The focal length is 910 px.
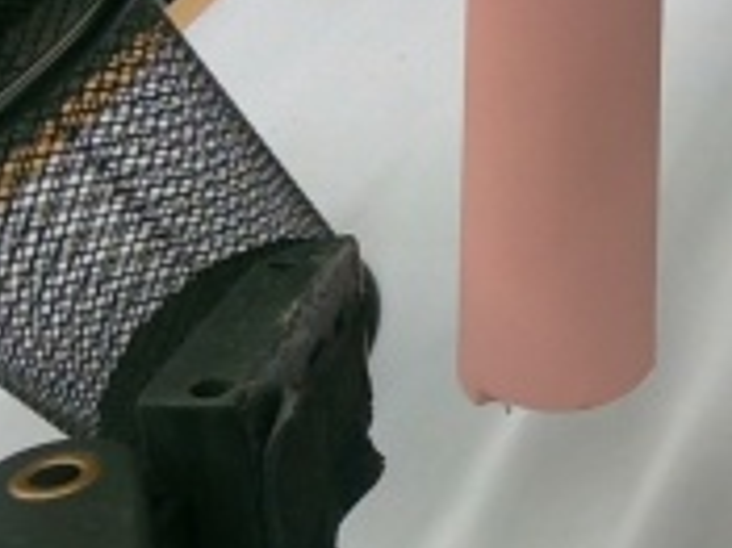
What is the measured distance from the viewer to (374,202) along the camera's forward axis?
279 millimetres

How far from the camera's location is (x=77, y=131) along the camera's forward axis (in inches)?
6.87

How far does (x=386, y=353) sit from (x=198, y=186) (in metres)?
0.063

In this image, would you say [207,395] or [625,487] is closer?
[207,395]

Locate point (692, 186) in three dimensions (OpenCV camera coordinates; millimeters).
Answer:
(80, -22, 214)

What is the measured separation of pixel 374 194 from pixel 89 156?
0.381 feet

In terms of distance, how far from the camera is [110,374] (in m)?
0.203

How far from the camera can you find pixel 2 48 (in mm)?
221

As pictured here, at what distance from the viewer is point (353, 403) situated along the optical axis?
106 millimetres

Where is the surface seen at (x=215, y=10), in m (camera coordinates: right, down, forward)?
(-0.067, -0.124, 0.463)

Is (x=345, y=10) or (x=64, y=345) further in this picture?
(x=345, y=10)

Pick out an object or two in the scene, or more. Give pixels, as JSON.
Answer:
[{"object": "brush handle", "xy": [566, 110]}]

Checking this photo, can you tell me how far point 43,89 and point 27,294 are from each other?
0.043 metres

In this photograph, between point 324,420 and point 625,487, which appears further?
point 625,487

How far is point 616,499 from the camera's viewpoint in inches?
6.54

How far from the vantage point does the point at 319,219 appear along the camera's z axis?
23.4 cm

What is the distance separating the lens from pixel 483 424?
197mm

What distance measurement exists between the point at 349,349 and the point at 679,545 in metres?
0.084
